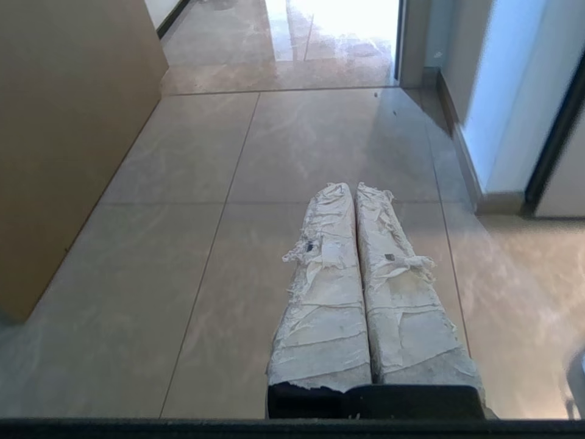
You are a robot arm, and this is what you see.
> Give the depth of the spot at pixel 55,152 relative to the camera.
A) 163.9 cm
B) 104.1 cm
B
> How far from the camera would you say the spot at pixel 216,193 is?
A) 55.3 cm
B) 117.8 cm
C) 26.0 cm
B
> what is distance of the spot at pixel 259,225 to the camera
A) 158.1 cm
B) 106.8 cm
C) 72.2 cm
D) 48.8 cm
B
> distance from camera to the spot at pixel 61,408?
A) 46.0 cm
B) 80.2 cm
B
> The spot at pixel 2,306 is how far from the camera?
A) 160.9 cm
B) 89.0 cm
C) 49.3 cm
B
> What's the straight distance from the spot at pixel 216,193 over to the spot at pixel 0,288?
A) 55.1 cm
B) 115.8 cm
A
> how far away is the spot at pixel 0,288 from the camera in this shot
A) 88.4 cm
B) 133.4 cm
A
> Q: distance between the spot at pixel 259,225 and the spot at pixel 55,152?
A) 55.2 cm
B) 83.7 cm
A
